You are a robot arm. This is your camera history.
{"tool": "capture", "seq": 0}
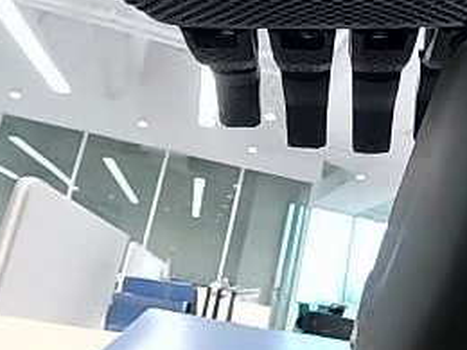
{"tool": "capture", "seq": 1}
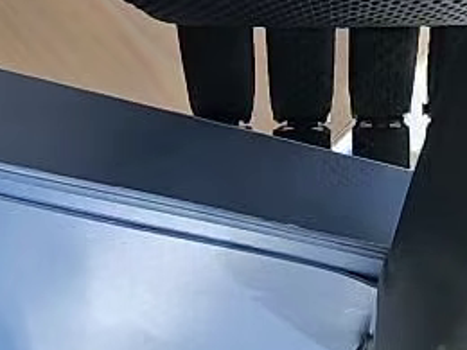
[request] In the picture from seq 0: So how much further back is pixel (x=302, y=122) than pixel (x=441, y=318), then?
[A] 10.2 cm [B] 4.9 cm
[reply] [A] 10.2 cm
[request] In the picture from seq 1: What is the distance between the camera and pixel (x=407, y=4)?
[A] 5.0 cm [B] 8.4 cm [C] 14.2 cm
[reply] [B] 8.4 cm
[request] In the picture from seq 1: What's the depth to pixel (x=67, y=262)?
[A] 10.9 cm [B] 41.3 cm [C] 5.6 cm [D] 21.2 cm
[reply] [A] 10.9 cm
